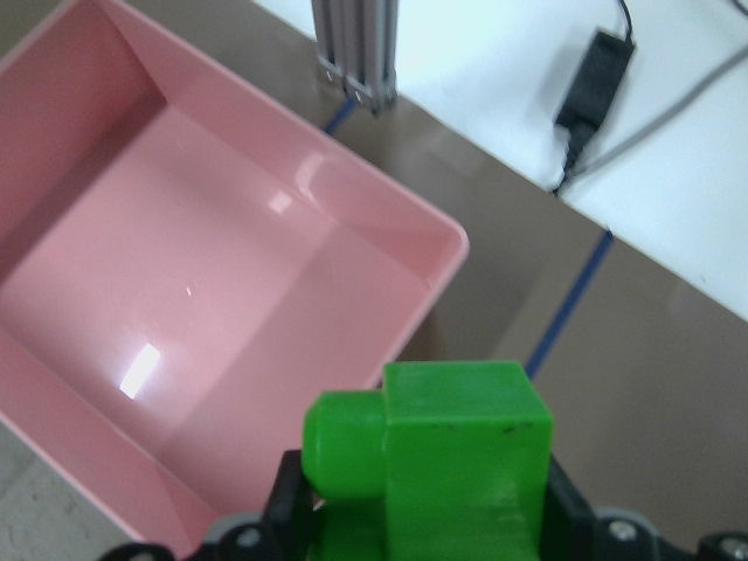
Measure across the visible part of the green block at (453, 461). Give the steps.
True size ≈ 5.9 cm
Opposite edges: (303, 461), (548, 461)
Size in pixels = 548 - 303 = 245 px
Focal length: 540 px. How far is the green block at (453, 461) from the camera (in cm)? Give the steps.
Depth = focal length * true size / size in pixels = 540 * 5.9 / 245 = 13.0 cm
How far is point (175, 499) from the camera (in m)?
0.34
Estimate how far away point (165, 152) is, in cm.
44.9
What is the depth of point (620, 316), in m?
0.41
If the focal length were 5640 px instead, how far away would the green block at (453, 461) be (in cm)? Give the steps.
Depth = focal length * true size / size in pixels = 5640 * 5.9 / 245 = 135.8 cm
